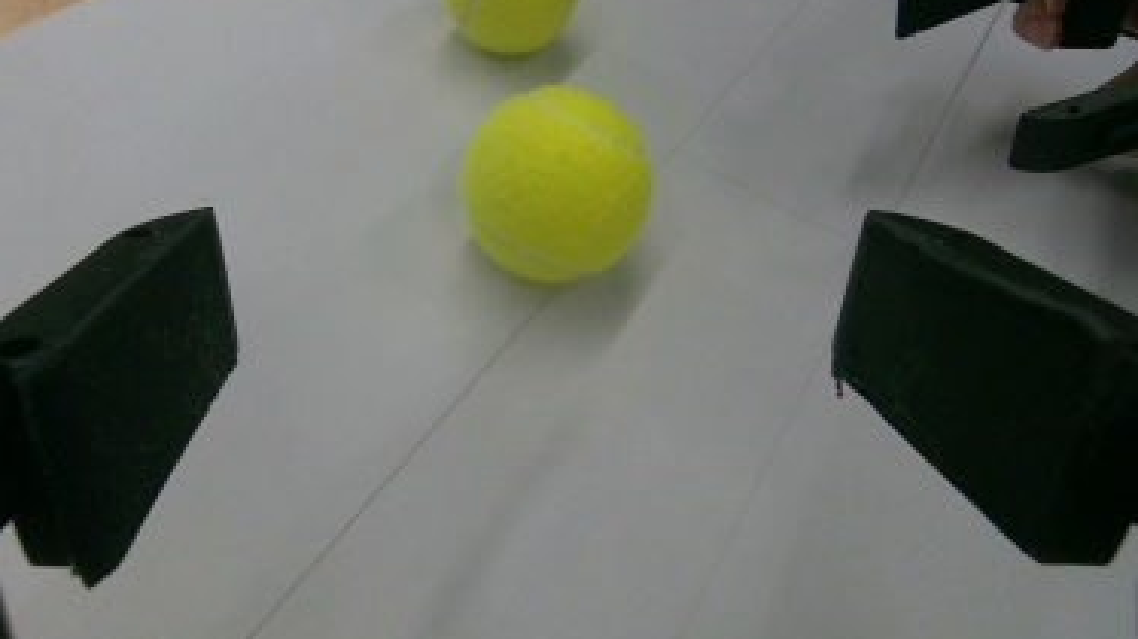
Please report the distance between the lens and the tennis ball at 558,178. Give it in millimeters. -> That's 201 millimeters.
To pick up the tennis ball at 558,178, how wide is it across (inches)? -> roughly 2.4 inches
